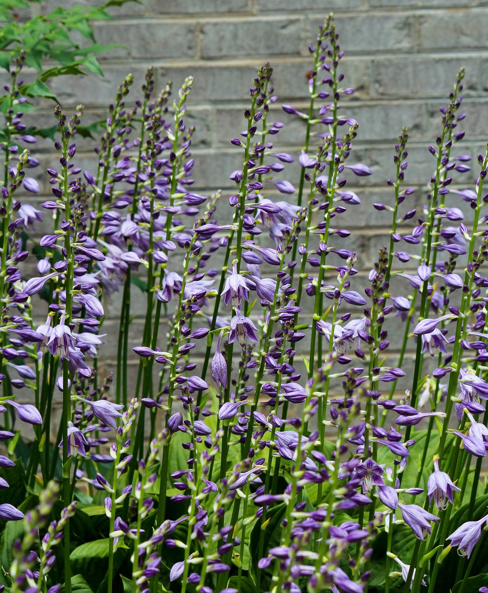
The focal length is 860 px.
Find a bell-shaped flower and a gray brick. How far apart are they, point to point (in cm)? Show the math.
Bell-shaped flower: at (104, 410), depth ≈ 80.3 cm
Gray brick: at (252, 37), depth ≈ 157.4 cm
Offset in the image plane ≈ 59.8 cm
Depth offset = 157.4 - 80.3 = 77.1 cm
Total distance = √(offset in the image plane² + depth offset²) = √(59.8² + 77.1²) = 97.6 cm
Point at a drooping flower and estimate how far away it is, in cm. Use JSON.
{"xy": [219, 366], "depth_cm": 77.2}
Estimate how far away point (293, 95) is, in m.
1.602
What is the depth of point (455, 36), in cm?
158.1
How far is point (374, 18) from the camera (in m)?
1.569
